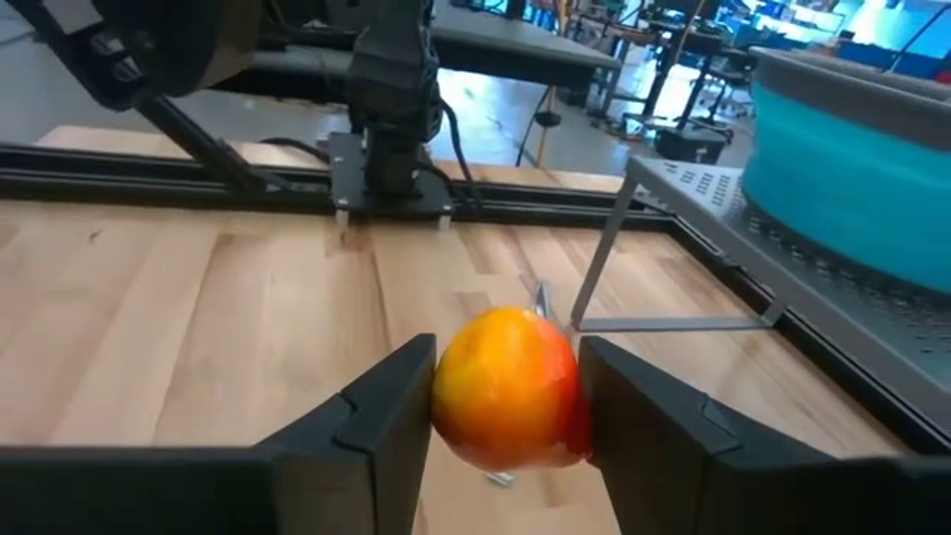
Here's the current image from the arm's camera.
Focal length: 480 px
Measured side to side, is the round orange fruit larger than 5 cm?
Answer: No.
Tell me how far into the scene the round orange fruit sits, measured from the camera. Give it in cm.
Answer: 8.0 cm.
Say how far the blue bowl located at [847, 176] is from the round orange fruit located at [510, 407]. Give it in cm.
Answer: 21.7 cm.
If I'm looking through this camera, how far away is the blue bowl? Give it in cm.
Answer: 21.1 cm.
